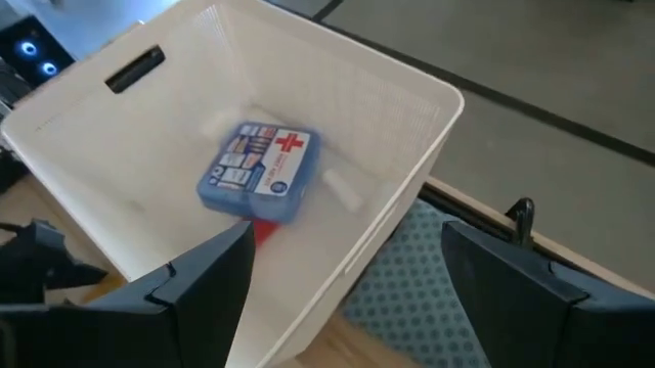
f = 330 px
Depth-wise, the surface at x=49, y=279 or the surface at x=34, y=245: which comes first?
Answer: The surface at x=34, y=245.
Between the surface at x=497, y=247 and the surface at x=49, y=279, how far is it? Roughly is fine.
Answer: 20 inches.
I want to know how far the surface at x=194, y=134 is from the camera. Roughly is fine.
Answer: 21 inches.
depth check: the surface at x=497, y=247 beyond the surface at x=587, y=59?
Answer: Nope.
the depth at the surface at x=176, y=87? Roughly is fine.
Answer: 19 inches.
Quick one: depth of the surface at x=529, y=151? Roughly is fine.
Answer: 62 inches.
